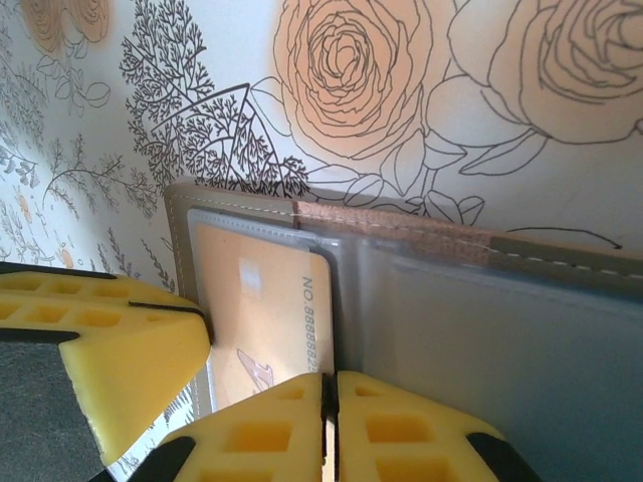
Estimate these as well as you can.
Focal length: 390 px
### The point at [428, 129] is how far from the camera in mm? Number only.
69

### Need to know the nearer one: the point at [551, 313] or the point at [342, 353].
point at [551, 313]

### Tell which is farther away: the point at [397, 176] or the point at [277, 268].
point at [277, 268]

